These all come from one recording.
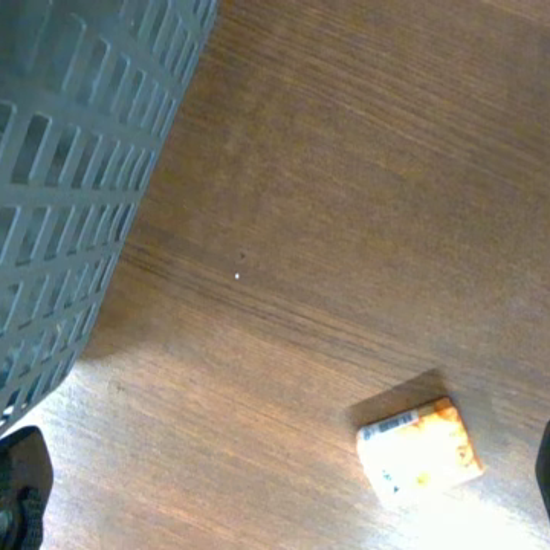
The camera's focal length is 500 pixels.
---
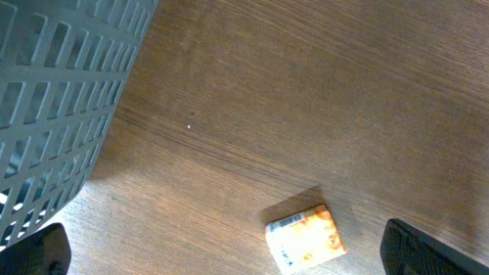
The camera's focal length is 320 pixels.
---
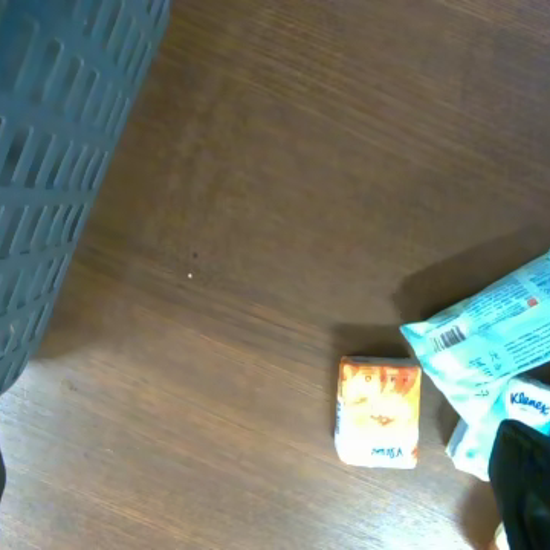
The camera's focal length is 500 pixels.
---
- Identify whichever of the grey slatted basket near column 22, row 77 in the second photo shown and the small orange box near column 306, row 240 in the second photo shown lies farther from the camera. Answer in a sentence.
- Ranking the grey slatted basket near column 22, row 77 in the second photo shown and the small orange box near column 306, row 240 in the second photo shown by depth, the farther comes out as the small orange box.
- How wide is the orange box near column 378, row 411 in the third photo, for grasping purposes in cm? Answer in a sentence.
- The orange box near column 378, row 411 in the third photo measures 5.8 centimetres across.
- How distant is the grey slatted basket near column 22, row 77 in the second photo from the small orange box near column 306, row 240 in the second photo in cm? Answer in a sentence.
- The real-world distance between the small orange box near column 306, row 240 in the second photo and the grey slatted basket near column 22, row 77 in the second photo is approximately 30.8 centimetres.
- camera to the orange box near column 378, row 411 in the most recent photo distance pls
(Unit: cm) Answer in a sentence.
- From where the picture was taken, the orange box near column 378, row 411 in the most recent photo is about 34.5 centimetres away.
